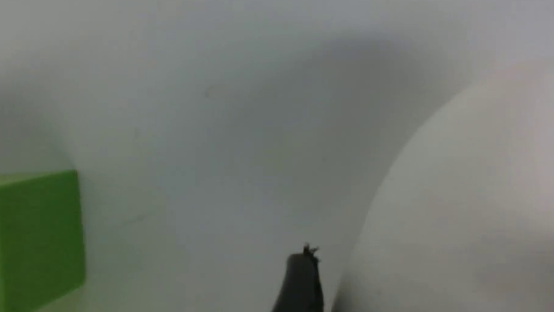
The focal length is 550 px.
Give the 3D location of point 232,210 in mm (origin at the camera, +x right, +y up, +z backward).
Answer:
(-12, -15, -150)

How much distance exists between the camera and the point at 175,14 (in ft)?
0.491

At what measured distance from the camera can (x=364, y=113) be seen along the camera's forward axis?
0.140 metres

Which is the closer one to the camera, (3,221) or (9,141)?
(3,221)

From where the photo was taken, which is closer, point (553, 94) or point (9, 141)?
point (553, 94)

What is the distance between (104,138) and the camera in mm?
157

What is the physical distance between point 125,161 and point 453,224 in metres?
0.090

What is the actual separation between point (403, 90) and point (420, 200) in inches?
1.08

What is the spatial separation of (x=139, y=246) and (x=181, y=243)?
13mm

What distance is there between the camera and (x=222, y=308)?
15.3 cm

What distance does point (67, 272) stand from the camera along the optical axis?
0.502 feet

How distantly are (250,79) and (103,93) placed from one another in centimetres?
4.4

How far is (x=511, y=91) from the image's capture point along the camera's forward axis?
0.432ft

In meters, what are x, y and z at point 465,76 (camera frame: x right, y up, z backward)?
(0.045, 0.019, -0.134)

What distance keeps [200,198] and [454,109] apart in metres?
0.070

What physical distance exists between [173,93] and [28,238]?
0.053 m

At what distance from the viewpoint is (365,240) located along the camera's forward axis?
142mm

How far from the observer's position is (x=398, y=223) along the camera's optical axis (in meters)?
0.138

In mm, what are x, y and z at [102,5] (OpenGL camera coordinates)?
(-49, 42, -154)

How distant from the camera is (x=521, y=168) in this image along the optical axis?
0.130 metres
